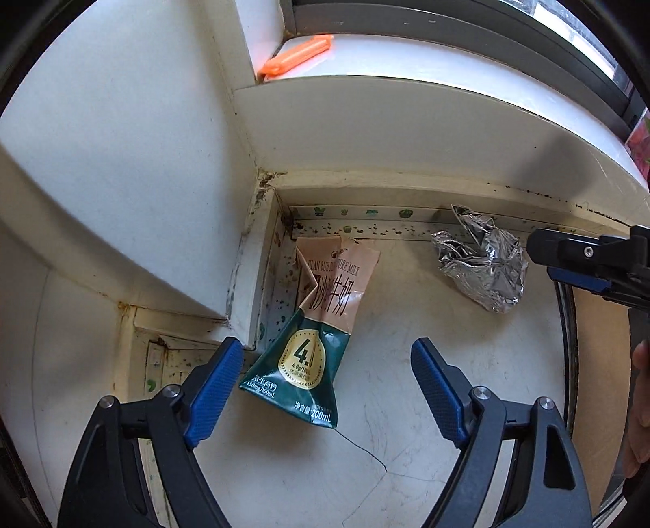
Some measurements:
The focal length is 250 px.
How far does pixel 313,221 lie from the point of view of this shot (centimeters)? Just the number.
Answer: 19.1
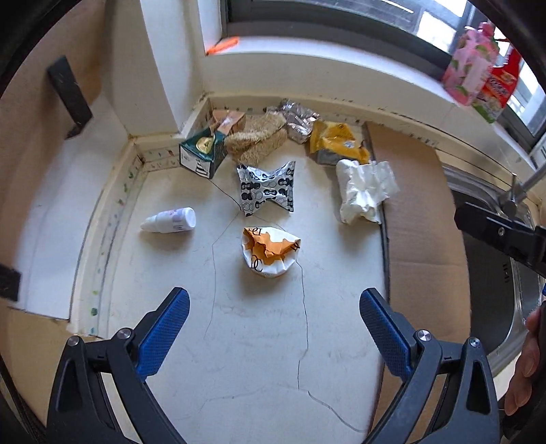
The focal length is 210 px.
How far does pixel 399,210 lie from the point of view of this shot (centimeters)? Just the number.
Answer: 22.9
